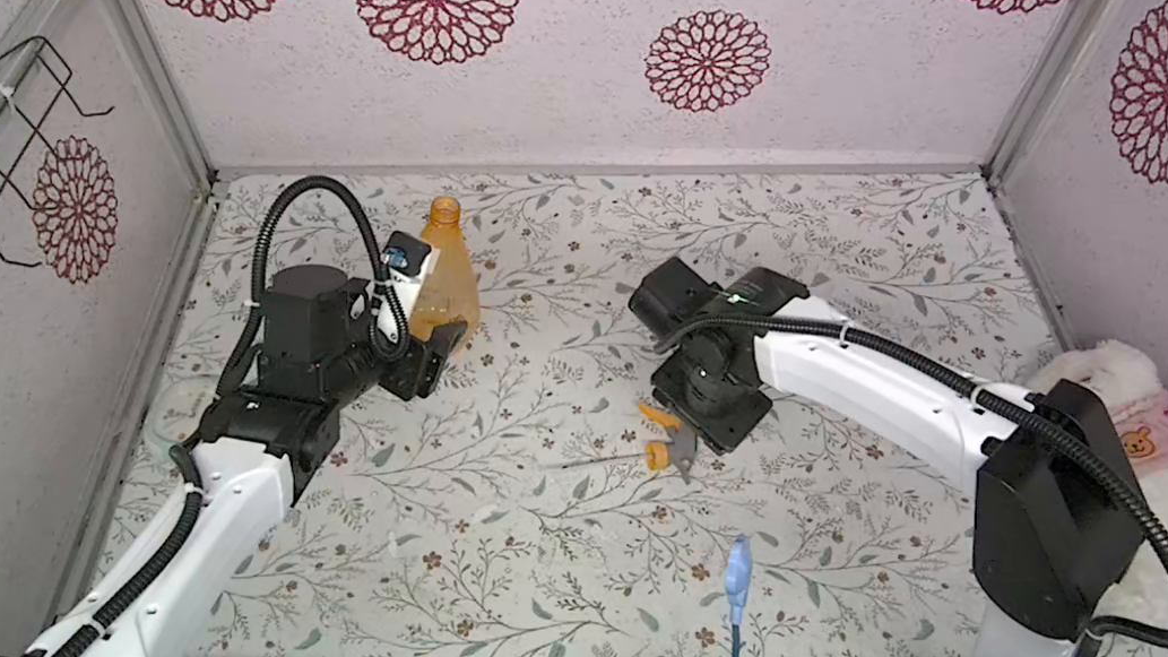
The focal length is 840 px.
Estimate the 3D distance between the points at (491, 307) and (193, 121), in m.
0.52
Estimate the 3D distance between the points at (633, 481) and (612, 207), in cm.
41.1
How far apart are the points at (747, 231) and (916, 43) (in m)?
0.33
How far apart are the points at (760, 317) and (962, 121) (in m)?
0.80
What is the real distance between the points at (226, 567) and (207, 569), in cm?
2.0
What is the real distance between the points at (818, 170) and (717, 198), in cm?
16.4
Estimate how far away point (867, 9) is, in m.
1.09
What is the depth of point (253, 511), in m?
0.54
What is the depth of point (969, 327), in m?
1.07
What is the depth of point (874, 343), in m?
0.57
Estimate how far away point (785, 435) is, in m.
0.97
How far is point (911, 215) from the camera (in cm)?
119.2
